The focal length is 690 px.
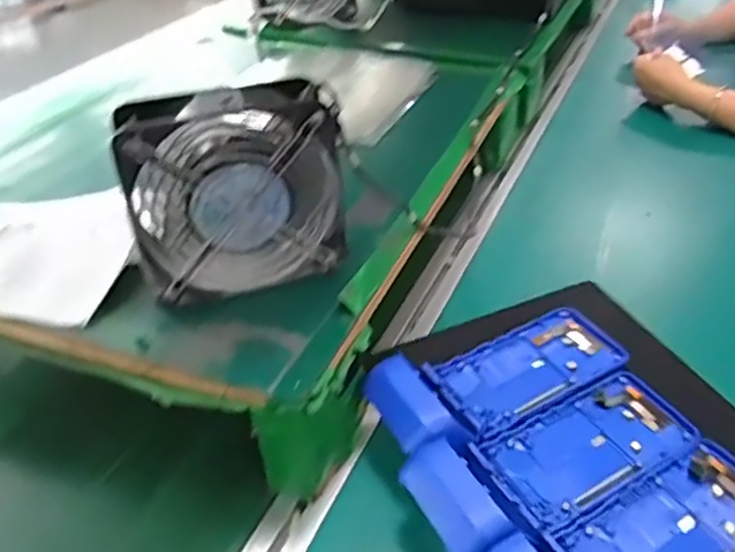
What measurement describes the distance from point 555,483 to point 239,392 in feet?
0.77

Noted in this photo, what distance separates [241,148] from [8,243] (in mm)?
252

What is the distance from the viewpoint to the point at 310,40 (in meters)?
1.05

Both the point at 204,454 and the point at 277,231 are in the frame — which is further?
the point at 204,454

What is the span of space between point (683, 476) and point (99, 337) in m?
0.44

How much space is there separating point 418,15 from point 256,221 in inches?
34.78

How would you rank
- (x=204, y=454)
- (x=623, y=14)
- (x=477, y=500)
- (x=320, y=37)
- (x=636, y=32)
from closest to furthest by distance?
(x=477, y=500)
(x=204, y=454)
(x=320, y=37)
(x=636, y=32)
(x=623, y=14)

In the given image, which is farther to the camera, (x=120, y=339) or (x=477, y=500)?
(x=120, y=339)

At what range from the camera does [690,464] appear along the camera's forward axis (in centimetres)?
50.6

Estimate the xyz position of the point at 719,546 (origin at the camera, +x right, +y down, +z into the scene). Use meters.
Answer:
(0.233, 0.178, 0.461)

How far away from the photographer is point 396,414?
52.1 cm

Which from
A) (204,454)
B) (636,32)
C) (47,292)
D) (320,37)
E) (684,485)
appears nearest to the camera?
(684,485)

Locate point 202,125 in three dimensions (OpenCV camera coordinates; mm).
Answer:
(-111, -103, 471)

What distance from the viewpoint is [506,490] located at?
1.622 feet

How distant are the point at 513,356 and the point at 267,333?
0.714 feet

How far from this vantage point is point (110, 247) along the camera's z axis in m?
0.58

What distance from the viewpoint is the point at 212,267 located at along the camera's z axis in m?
0.54

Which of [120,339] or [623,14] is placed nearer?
[120,339]

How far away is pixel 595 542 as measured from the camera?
1.538ft

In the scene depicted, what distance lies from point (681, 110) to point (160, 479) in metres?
0.89

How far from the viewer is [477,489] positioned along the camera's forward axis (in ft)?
1.50

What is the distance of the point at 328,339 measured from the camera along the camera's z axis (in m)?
0.51

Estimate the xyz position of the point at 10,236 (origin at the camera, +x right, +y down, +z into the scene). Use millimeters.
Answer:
(-302, -36, 619)
